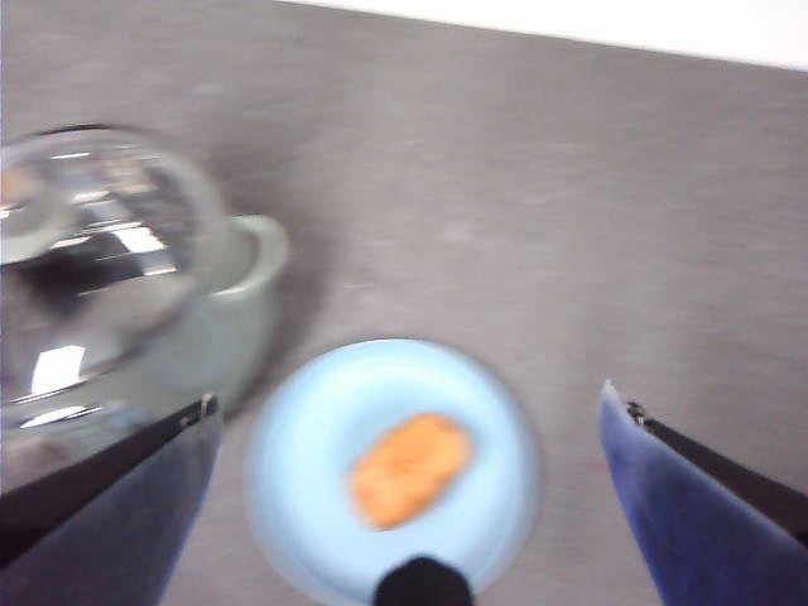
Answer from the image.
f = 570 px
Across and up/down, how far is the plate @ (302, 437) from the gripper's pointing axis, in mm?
Move 87 mm left and 188 mm down.
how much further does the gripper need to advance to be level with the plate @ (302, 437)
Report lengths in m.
Still 0.26 m.
